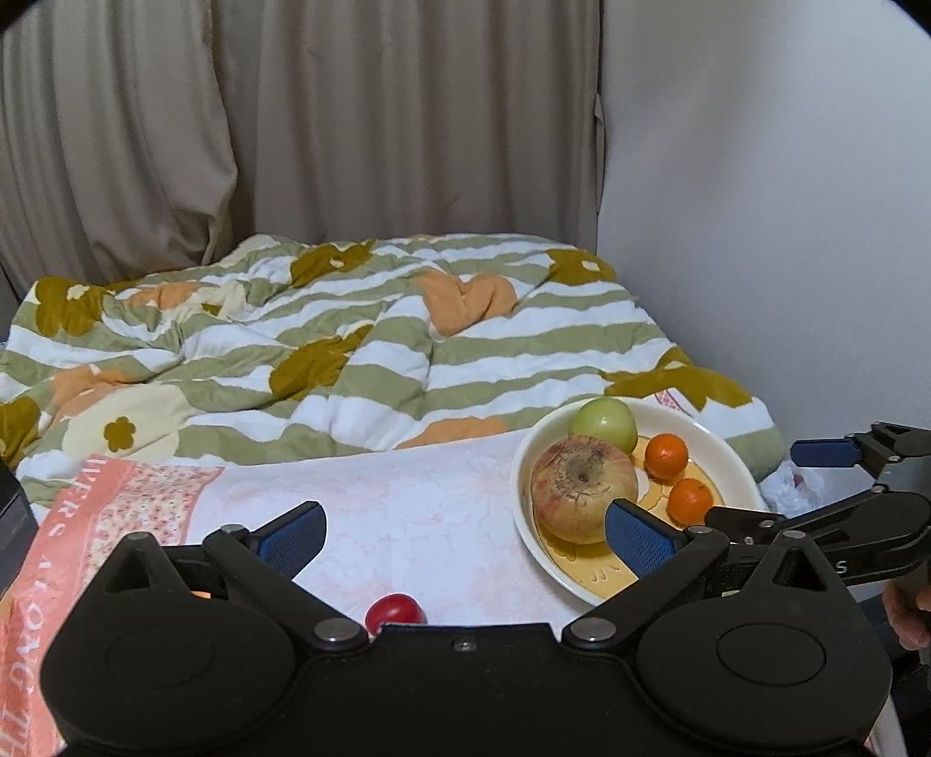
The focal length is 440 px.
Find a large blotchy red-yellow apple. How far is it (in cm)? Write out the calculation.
Pixel: (580, 474)
Edges: (547, 528), (614, 446)
Span in the image = √((614 - 547)² + (528 - 446)²) = 106 px
Physical span ≈ 6.9 cm
Distance = focal length × physical span / span in the image = 440 × 6.9 / 106 = 28.6 cm
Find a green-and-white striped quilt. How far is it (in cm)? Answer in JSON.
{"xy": [283, 350], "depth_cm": 75.9}
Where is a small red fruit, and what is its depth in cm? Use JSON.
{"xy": [395, 608], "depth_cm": 23.5}
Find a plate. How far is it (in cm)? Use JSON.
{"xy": [589, 571], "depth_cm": 27.4}
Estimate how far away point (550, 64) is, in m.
1.001
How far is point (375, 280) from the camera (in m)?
0.981
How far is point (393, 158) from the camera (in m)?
1.150
